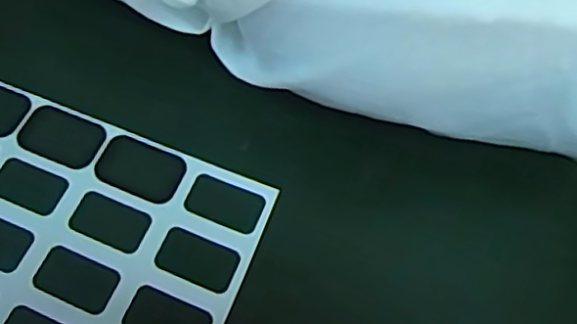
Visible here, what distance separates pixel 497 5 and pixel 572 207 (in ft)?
0.311

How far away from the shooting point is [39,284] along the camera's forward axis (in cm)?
16.5

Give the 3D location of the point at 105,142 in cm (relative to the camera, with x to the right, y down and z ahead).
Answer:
(-5.4, -0.6, 18.9)

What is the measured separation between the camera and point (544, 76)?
0.520 ft

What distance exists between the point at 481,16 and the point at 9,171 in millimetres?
129

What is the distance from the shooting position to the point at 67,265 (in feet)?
0.553

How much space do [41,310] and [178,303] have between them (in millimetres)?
35

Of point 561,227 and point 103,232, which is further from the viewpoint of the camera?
point 561,227

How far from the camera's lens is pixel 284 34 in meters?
0.168

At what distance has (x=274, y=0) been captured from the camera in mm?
157

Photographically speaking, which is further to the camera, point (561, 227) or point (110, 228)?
point (561, 227)

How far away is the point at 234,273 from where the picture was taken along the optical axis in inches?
6.84

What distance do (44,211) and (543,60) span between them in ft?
0.419

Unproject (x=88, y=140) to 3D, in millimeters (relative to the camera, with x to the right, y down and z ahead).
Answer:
(-59, -6, 188)

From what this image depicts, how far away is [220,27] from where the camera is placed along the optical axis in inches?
7.81

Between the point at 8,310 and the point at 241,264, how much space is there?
0.201 ft

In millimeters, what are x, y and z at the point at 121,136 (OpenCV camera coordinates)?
(-50, -8, 190)

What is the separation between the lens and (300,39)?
0.539ft

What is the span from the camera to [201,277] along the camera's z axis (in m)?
0.173

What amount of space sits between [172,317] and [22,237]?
47mm
